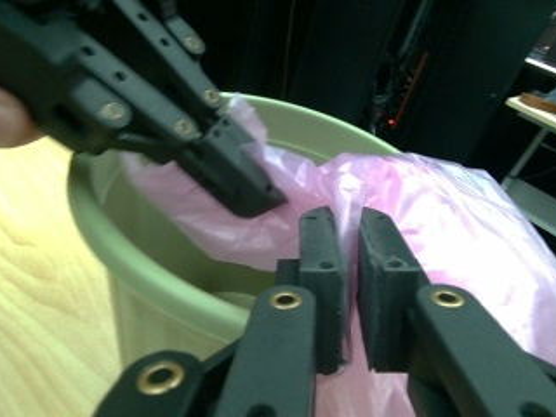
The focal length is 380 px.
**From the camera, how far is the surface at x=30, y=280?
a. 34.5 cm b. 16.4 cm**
a.

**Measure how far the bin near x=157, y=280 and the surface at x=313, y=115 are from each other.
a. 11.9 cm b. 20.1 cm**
b.

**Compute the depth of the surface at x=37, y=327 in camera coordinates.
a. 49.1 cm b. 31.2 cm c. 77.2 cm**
b.

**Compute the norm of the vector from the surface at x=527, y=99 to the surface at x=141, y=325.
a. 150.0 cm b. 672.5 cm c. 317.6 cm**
a.

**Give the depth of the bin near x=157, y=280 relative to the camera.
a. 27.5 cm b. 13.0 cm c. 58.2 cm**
b.

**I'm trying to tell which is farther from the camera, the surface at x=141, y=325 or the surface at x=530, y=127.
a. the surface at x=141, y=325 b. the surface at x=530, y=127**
b.

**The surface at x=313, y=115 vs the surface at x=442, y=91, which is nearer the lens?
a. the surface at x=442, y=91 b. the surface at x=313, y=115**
b.

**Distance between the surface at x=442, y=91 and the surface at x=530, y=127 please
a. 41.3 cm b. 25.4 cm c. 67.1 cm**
a.

